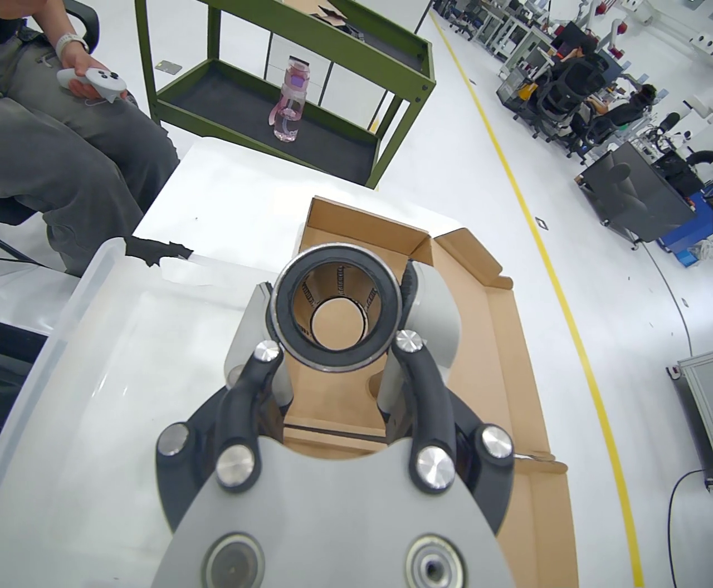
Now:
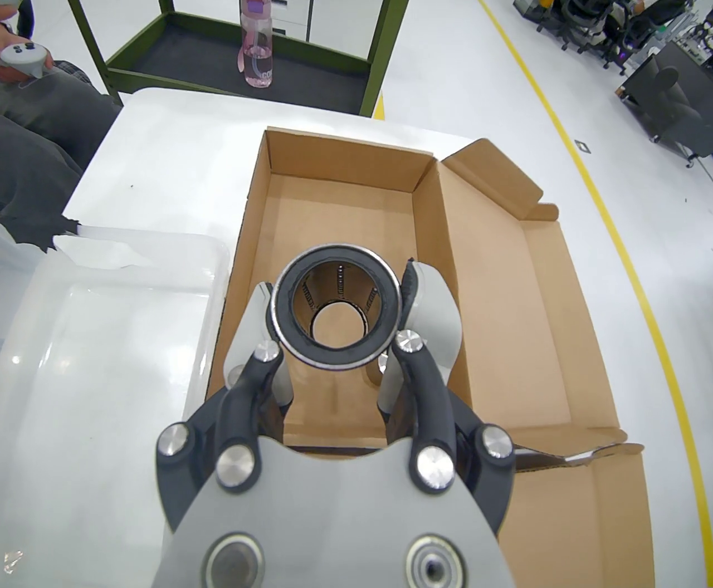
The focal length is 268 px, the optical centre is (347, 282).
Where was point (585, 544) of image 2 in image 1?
[521, 538]
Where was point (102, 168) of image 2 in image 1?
[171, 200]
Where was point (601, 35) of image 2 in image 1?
[568, 129]
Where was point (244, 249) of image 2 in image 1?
hidden
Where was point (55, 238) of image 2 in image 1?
[164, 260]
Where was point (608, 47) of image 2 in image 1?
[573, 139]
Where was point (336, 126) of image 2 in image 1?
[356, 195]
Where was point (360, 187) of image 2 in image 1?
[371, 246]
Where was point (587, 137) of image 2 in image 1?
[547, 216]
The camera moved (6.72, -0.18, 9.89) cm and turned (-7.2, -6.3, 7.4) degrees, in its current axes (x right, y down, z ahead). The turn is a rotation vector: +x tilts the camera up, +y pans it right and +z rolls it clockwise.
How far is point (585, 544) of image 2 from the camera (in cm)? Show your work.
Same point in image 1: (521, 538)
Lens distortion: too large to triangulate
Depth ≈ 23.5 cm
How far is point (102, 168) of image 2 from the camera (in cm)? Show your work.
Same point in image 1: (171, 200)
Lens distortion: too large to triangulate
Depth ≈ 33.2 cm
